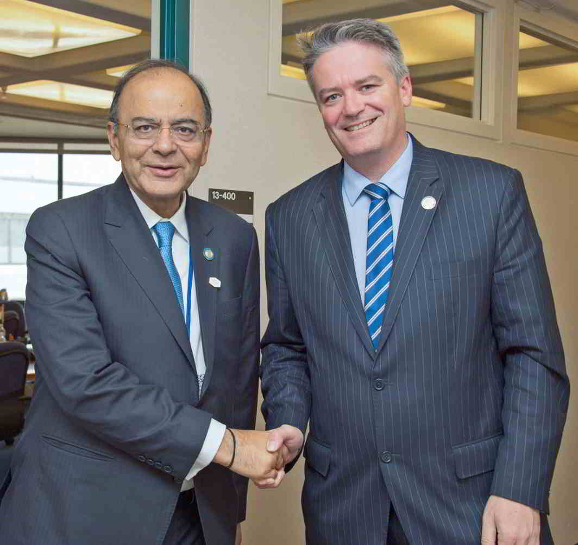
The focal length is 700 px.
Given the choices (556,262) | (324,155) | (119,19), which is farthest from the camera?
(556,262)

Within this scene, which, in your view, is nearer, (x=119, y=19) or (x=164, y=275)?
(x=164, y=275)

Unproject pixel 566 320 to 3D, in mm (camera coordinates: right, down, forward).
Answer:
(1669, 290, 4199)

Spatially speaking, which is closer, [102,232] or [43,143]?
[102,232]

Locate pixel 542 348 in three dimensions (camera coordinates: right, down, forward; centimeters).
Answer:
(58, 17, 160)

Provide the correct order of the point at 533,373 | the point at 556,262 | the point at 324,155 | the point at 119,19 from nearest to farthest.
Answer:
1. the point at 533,373
2. the point at 119,19
3. the point at 324,155
4. the point at 556,262

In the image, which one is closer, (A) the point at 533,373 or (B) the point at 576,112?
(A) the point at 533,373

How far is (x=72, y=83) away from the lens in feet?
9.12

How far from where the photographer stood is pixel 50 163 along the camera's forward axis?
2.82 metres

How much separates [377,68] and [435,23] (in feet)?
7.25

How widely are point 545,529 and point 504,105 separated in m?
2.77

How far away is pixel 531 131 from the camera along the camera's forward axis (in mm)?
4168

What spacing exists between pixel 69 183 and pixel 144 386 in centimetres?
146

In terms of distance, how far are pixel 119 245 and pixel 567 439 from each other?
3.44 m

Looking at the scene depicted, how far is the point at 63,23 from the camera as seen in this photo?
2.57m

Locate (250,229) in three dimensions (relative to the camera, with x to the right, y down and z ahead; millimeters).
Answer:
(-109, -122, 1989)

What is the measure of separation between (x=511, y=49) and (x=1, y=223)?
2.85 meters

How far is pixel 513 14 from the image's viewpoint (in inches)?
154

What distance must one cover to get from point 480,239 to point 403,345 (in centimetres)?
31

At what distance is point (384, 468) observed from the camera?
1655mm

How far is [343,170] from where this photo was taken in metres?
1.92

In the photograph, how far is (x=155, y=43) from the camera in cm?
260

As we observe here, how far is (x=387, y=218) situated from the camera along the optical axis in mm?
1757
